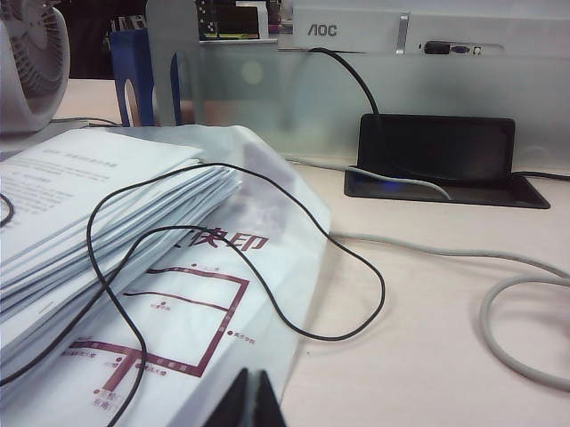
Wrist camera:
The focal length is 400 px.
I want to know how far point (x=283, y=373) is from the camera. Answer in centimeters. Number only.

28.9

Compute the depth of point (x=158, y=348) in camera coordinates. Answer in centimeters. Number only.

27.9

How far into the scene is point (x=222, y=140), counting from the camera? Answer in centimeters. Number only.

50.9

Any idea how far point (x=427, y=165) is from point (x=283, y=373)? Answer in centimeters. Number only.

43.3

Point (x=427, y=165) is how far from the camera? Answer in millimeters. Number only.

617

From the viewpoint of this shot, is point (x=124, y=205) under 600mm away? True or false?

True

